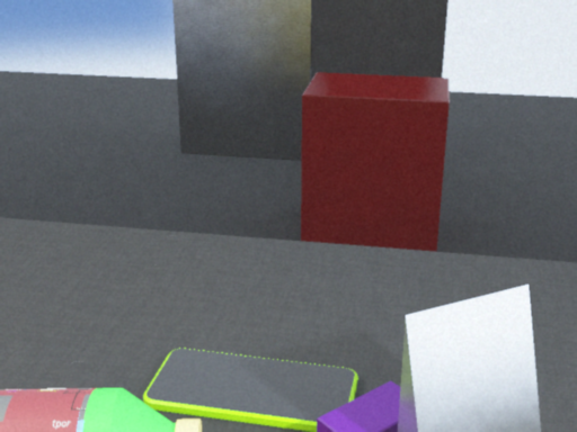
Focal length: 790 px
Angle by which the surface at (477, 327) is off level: 73 degrees
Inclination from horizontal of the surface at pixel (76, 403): 4 degrees
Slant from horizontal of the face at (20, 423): 27 degrees
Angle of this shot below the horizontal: 24 degrees
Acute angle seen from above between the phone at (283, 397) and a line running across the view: 12 degrees
